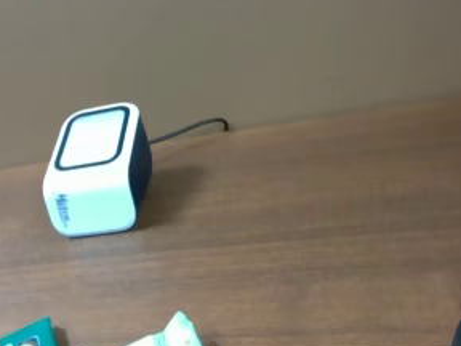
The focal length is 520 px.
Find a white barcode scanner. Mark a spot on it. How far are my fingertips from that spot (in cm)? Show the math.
Where the fingertips would meet: at (197, 344), depth ≈ 9.5 cm
White barcode scanner: at (101, 162), depth ≈ 49.3 cm
Ahead = object depth − fingertip depth = 49.3 − 9.5 = 39.8 cm
Right of the fingertips ≈ -9.2 cm
Down from the fingertips ≈ -2.6 cm
Straight-line distance = √(ahead² + right² + down²) = √(39.8² + (-9.2)² + (-2.6)²) = 40.9 cm
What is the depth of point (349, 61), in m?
0.578
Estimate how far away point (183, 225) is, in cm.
48.3
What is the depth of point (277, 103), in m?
0.616
